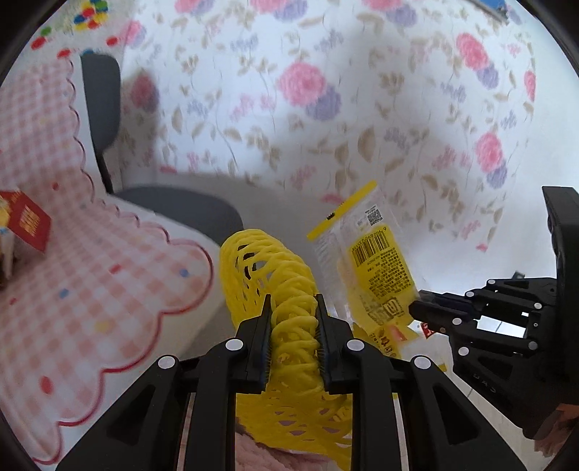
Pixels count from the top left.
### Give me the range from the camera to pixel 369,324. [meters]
Close to 0.191 meters.

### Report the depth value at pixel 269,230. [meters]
0.622 meters or so.

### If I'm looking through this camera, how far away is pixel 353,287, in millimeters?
The camera is 207 millimeters from pixel 353,287.

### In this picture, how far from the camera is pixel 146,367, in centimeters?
Somewhere near 12.9 centimeters.

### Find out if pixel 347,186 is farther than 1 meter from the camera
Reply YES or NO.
NO.

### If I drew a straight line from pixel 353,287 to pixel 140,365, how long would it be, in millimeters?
It's about 203 millimeters.

